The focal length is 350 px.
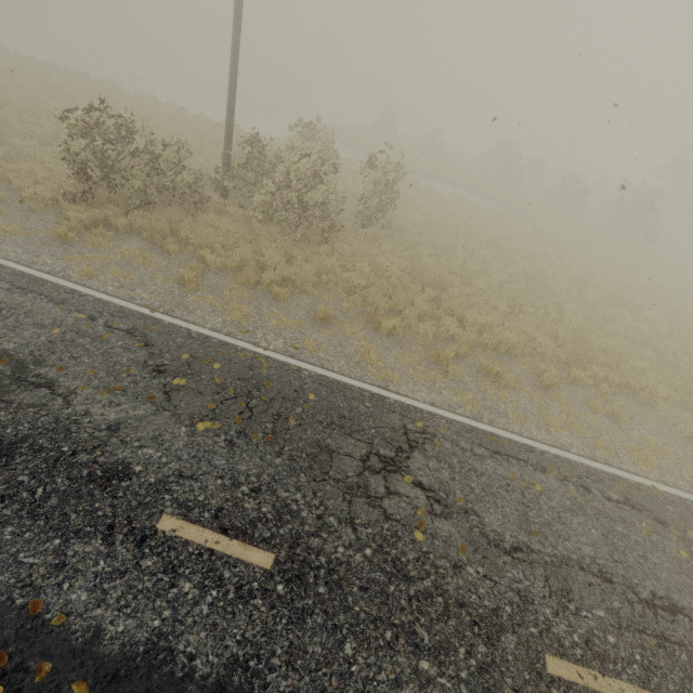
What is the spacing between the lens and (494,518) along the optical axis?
5453 mm

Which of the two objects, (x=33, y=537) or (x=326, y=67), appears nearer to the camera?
(x=33, y=537)

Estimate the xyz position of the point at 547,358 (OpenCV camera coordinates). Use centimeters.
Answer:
(574, 36, 991)

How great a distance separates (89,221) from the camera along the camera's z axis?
9.48 meters

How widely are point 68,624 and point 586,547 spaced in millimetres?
6845

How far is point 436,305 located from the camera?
11.2 m

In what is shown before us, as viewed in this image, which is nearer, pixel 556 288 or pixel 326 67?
pixel 556 288

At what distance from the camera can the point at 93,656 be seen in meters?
3.35

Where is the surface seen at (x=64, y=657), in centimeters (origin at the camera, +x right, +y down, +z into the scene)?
(-269, 297, 330)

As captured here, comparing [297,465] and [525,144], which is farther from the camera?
[525,144]

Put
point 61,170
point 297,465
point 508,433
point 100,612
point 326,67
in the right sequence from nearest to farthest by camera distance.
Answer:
point 100,612 < point 297,465 < point 508,433 < point 61,170 < point 326,67

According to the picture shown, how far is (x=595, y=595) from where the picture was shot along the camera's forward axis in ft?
16.0

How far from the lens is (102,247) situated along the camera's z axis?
29.8 ft

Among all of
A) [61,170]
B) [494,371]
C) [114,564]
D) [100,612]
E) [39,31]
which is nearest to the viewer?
[100,612]

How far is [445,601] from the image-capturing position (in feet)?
14.4

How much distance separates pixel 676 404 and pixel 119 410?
13.6 metres

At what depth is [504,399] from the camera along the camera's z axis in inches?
318

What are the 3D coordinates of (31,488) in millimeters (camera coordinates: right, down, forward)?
(-3894, 1763, 4289)

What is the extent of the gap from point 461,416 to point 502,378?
6.92ft

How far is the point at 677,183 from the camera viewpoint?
27109mm
